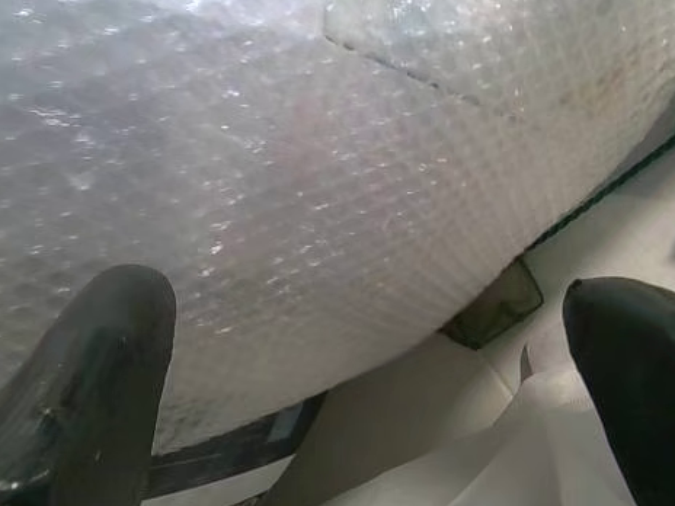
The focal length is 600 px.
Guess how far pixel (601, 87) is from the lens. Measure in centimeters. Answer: Approximately 24.9cm
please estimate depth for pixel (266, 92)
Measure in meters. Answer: Approximately 0.159m
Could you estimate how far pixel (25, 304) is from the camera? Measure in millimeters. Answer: Approximately 168mm
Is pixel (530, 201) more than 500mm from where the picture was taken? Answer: No
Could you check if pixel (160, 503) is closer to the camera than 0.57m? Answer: Yes
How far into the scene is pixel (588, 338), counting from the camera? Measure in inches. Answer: Approximately 3.9in
